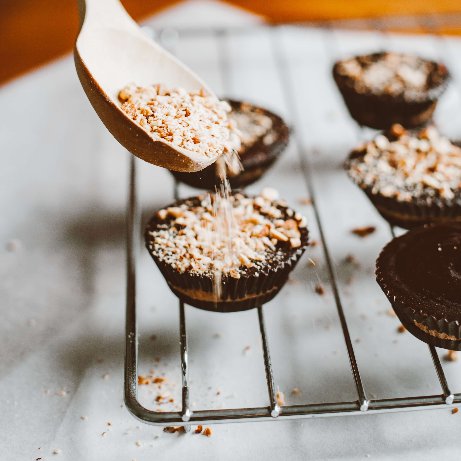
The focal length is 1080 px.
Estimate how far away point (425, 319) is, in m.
0.438
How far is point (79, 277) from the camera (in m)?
0.505
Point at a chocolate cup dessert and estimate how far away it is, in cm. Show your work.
Pixel: (227, 276)
Edge pixels: (151, 254), (307, 245)
Size in the image = sqrt((307 - 151)^2 + (254 - 245)^2) = 156 px
Actual size: about 6.7 cm
Distance from the camera = focal length * actual size / size in the image = 1080 * 6.7 / 156 = 46.4 cm
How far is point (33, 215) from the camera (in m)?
0.547
